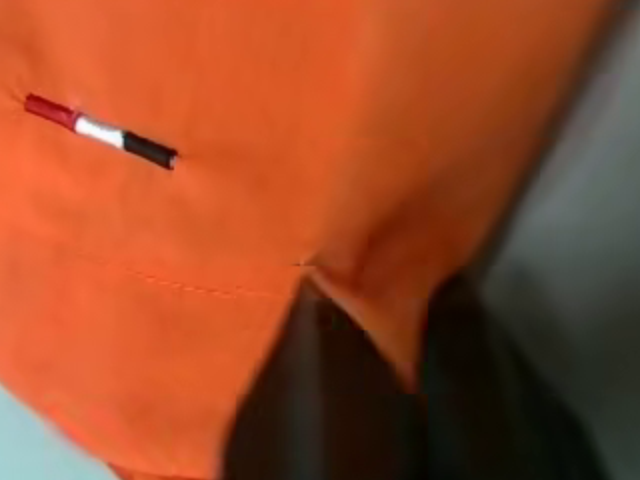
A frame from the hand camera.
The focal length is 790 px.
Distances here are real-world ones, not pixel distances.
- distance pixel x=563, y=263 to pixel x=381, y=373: 31 millimetres
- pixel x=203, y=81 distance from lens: 107 millimetres
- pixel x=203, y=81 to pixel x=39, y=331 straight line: 55 millimetres
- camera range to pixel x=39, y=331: 132 millimetres
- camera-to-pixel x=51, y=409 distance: 130 millimetres
